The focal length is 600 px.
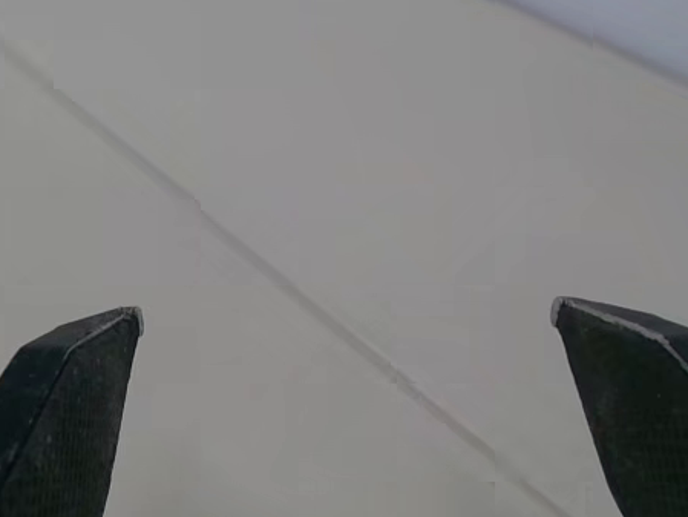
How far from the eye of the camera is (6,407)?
62 millimetres

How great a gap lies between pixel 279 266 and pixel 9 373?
0.18 m

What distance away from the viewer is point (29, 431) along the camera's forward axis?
0.197 feet

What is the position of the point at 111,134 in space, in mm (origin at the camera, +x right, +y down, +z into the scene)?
(-116, -62, 292)

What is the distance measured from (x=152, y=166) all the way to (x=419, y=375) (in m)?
0.16

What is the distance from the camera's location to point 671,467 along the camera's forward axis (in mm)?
73

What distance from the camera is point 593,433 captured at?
0.306 ft

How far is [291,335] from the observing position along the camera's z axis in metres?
0.22

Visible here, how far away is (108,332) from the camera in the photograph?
0.278 feet

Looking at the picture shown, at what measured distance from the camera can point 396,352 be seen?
0.22m

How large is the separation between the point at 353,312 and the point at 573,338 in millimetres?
141

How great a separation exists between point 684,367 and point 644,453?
1.4 centimetres

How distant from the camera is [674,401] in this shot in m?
0.07

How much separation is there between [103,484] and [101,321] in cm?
2.3

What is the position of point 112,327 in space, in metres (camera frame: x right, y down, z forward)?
(-0.034, 0.010, 0.086)

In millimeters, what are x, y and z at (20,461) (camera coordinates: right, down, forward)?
(-33, 20, 58)

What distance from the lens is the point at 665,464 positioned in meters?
0.07
